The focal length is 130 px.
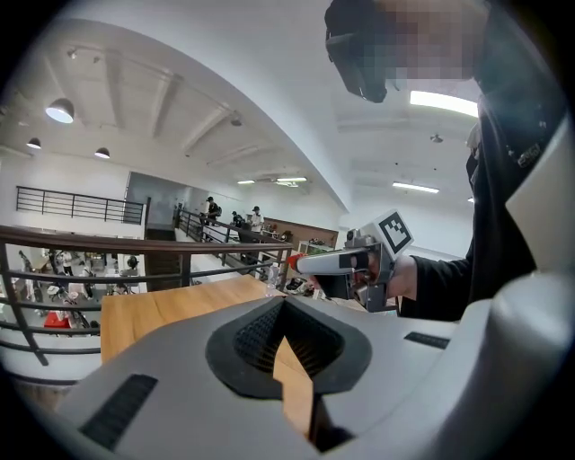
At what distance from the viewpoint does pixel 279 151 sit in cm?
312.8

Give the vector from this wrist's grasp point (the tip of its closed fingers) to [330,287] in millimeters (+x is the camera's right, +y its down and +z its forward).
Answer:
(73, 47, 116)

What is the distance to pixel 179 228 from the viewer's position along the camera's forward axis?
166.00 inches

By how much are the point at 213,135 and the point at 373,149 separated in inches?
148.07

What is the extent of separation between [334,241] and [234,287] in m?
3.65

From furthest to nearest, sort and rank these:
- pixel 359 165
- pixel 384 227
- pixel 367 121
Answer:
1. pixel 359 165
2. pixel 367 121
3. pixel 384 227

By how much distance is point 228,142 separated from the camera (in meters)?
3.18

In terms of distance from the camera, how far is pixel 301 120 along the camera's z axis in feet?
3.59

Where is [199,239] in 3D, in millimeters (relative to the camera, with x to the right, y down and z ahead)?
(-2328, 213, 3349)

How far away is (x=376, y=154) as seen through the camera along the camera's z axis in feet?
7.23

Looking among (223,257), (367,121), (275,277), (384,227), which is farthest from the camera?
(223,257)

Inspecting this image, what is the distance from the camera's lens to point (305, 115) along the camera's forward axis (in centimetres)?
112.6

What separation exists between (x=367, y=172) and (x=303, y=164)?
8.069 feet

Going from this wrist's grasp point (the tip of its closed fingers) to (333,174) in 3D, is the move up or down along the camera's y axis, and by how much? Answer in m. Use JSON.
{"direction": "up", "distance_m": 0.949}

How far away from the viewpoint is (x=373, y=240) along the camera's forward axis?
18.6 cm

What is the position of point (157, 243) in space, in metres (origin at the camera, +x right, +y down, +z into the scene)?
(-0.650, 0.063, 0.547)

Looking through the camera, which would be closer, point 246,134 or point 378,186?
point 246,134

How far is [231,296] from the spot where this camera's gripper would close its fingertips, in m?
0.71

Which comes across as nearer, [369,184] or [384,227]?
[384,227]

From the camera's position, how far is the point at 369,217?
11.108 feet

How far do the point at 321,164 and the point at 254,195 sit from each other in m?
4.48

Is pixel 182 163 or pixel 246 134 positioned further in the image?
pixel 182 163

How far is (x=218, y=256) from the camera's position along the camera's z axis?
2626 mm

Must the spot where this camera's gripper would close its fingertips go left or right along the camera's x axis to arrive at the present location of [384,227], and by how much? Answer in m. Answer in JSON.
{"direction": "right", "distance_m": 0.142}

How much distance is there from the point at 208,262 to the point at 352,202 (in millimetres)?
3932

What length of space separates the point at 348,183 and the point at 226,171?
4658mm

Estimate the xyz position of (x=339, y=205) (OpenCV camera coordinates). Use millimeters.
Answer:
(1253, -607, 2982)
